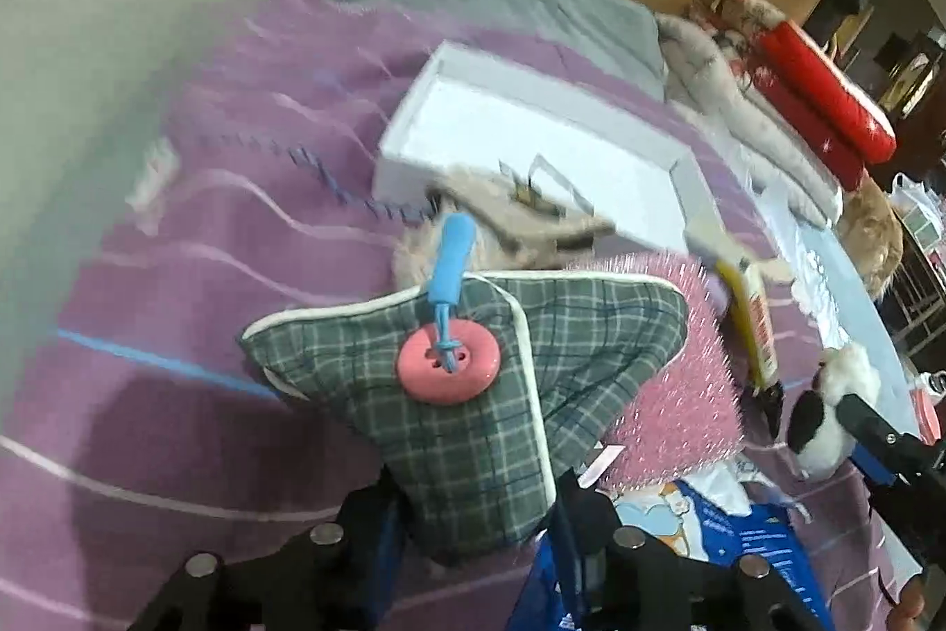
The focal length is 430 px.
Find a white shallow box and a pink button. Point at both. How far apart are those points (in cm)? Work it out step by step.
White shallow box: pixel (474, 108), depth ~ 34.0 cm
Pink button: pixel (424, 377), depth ~ 9.8 cm
Offset across the image ~ 22.2 cm
Depth offset = 34.0 - 9.8 = 24.2 cm
Distance = sqrt(offset across the image**2 + depth offset**2) = sqrt(22.2**2 + 24.2**2) = 32.8 cm
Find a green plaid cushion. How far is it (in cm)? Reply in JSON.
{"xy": [478, 466], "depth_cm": 9.6}
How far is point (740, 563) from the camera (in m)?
0.065
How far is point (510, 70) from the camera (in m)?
0.334
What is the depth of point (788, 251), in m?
0.472
